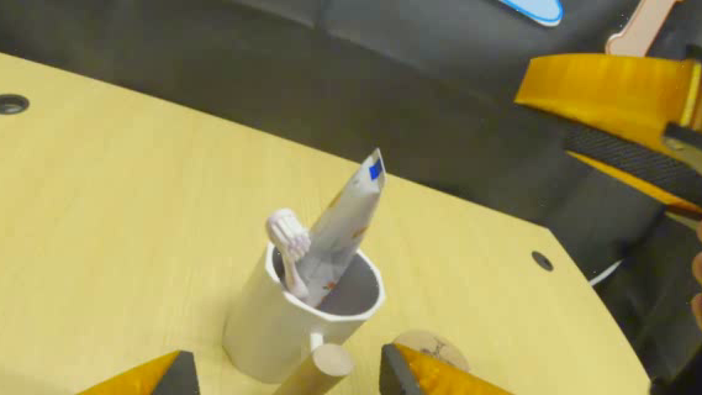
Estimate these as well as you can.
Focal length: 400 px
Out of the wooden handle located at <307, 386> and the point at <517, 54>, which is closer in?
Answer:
The wooden handle located at <307, 386>
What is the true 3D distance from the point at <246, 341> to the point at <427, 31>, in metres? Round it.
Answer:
Approx. 0.58m
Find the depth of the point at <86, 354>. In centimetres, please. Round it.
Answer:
Approx. 20cm
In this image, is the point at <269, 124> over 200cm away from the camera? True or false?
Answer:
False
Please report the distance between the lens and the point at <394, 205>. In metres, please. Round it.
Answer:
Approx. 0.61m
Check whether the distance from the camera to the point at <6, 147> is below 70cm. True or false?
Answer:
True
